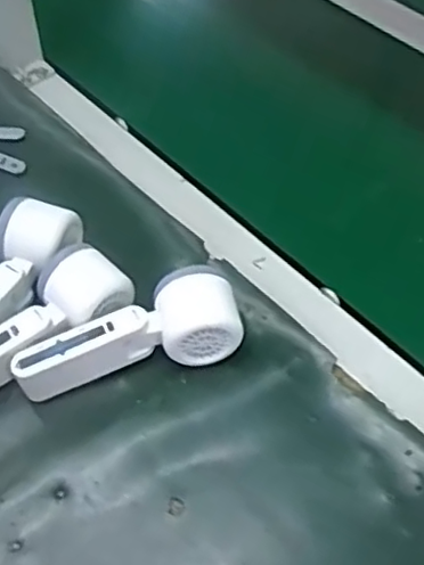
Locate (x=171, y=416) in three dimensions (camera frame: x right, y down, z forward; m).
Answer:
(-0.029, 0.097, 0.507)

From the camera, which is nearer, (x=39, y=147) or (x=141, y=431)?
(x=141, y=431)

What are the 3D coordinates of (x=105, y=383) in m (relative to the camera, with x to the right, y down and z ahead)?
(-0.080, 0.075, 0.519)

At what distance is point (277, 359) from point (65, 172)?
10.61 inches

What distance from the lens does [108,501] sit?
1.527ft

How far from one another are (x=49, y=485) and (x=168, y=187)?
0.293 metres

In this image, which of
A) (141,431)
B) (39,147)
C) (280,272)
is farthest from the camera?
(39,147)

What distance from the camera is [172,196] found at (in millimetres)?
635

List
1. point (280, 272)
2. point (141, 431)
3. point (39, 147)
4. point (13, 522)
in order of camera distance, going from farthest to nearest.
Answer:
point (39, 147), point (280, 272), point (141, 431), point (13, 522)

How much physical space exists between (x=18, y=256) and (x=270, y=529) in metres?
0.278

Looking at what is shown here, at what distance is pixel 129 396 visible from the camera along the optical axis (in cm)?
51.6

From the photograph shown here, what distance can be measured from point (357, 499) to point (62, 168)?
390 mm

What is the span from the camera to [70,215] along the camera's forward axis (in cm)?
55.4

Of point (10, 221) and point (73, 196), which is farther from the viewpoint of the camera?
point (73, 196)

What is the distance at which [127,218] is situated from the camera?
0.610 meters

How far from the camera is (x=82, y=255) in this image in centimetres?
52.5

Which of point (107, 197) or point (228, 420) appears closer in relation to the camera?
point (228, 420)

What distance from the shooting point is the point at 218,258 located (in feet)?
1.914

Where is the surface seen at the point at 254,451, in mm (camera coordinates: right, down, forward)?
(30, 119, 494)

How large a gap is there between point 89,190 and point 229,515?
31.9cm

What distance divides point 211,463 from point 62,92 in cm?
42.7

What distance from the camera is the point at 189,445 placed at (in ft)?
1.617

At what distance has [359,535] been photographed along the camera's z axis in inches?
18.05
